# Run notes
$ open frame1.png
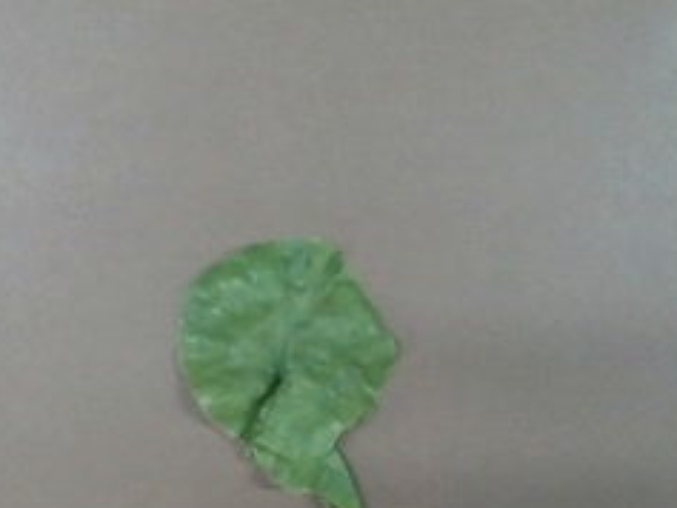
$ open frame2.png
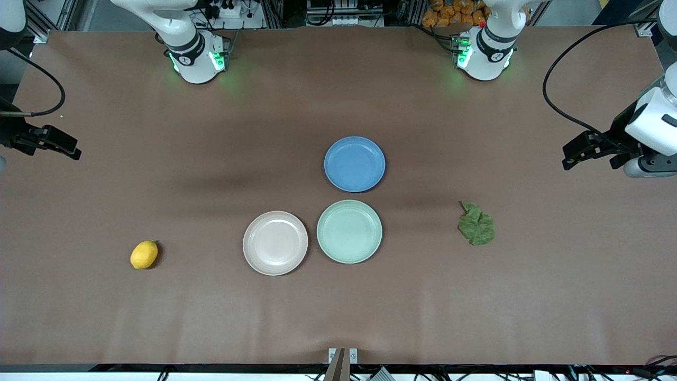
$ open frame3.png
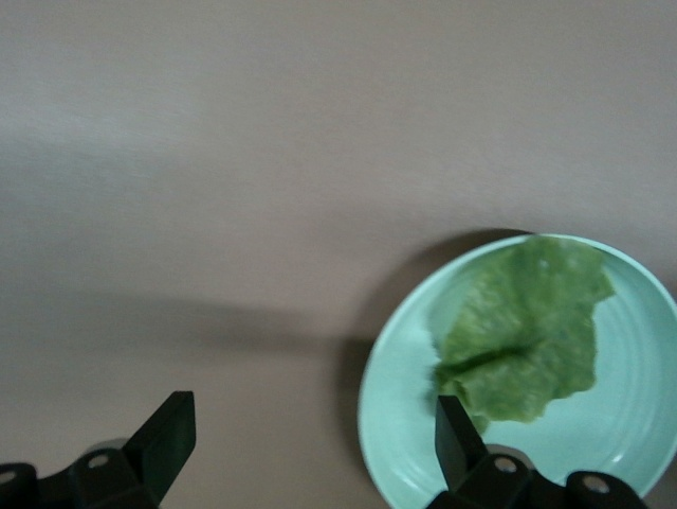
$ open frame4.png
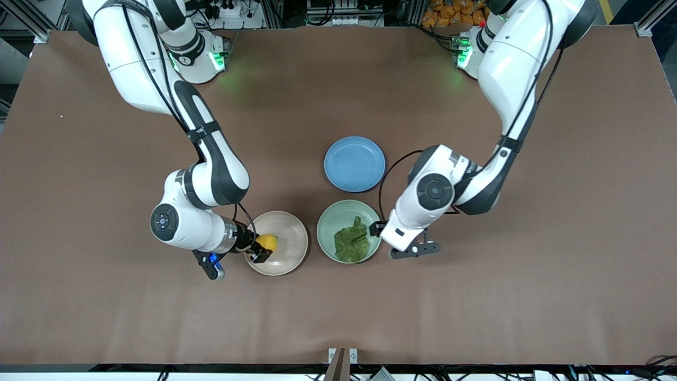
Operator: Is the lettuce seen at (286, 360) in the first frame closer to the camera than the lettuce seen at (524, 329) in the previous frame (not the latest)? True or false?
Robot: False
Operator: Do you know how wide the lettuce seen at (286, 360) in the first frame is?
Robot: 11.0 centimetres
